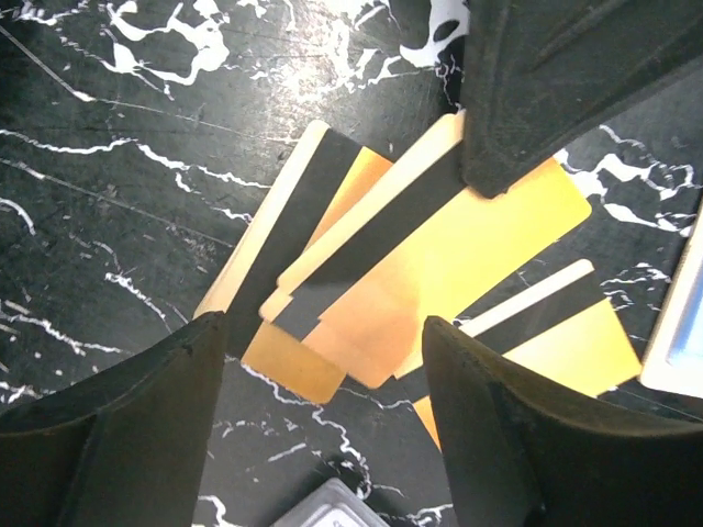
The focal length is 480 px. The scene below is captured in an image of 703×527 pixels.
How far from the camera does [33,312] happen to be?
0.177m

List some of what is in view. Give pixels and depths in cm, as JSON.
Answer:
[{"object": "black marbled table", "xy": [36, 220], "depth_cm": 17.0}]

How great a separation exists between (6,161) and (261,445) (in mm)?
145

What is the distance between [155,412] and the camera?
88 mm

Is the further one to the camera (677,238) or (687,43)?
(677,238)

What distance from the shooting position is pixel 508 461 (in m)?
0.078

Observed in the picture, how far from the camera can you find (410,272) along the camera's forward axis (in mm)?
152

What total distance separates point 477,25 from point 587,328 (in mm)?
127

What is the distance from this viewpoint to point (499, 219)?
0.145m

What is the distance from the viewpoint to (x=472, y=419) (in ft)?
0.318

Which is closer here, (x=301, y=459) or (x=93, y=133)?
(x=93, y=133)

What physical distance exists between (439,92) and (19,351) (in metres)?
0.189

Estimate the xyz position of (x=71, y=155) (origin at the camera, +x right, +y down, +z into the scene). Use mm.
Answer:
(-101, -39, 166)

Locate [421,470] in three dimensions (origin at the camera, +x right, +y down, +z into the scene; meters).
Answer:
(0.029, 0.086, 0.198)

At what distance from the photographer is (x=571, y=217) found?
14.6 centimetres

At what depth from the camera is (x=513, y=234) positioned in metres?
0.148

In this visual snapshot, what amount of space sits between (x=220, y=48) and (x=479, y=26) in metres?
0.092

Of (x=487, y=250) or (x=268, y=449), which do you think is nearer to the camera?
(x=487, y=250)
